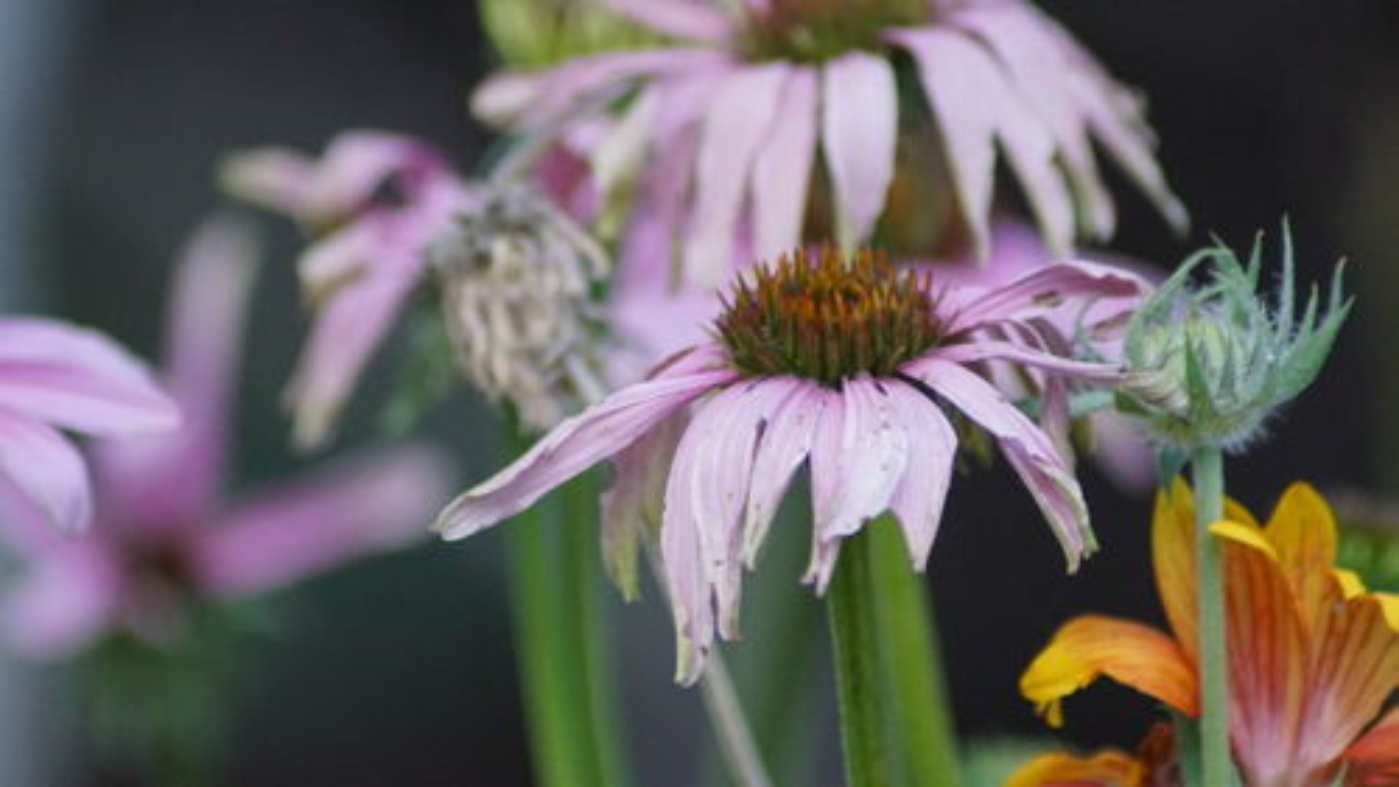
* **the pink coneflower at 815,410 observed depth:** 50.7 centimetres
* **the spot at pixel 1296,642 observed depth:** 51.5 centimetres
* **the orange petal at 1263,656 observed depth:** 51.9 centimetres
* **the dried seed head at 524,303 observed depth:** 61.3 centimetres
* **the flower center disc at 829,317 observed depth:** 52.5 centimetres
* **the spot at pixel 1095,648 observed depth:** 51.2 centimetres
